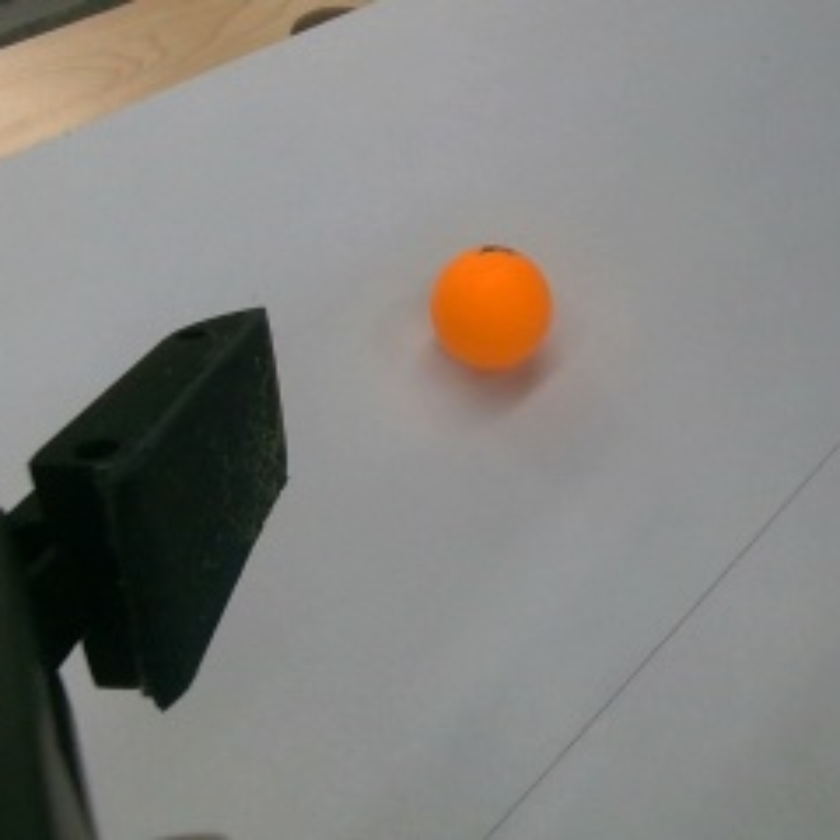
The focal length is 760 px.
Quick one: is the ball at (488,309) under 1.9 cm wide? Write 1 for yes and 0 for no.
0
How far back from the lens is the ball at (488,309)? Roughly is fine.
I'd say 24 cm.
